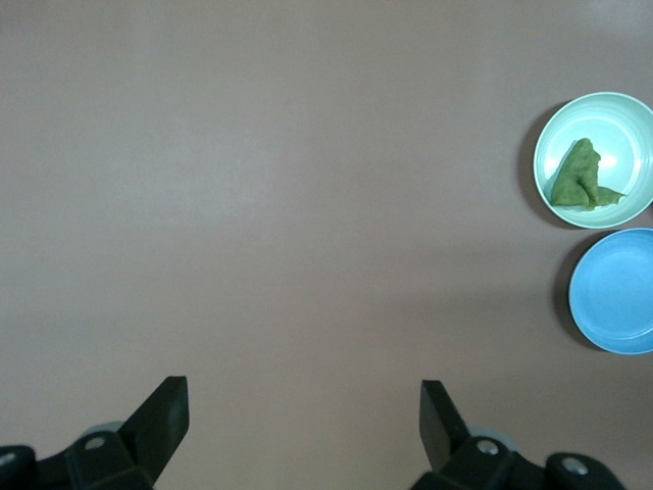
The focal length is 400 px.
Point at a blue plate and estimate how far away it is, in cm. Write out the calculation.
Location: (610, 288)
Edges: (611, 235), (611, 350)
Size in pixels = 350 - 235 = 115 px
Real size ≈ 18.1 cm
Distance = focal length · real size / size in pixels = 400 · 18.1 / 115 = 63.0 cm
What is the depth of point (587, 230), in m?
0.62
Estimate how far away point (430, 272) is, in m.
0.63
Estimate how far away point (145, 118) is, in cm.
60.7
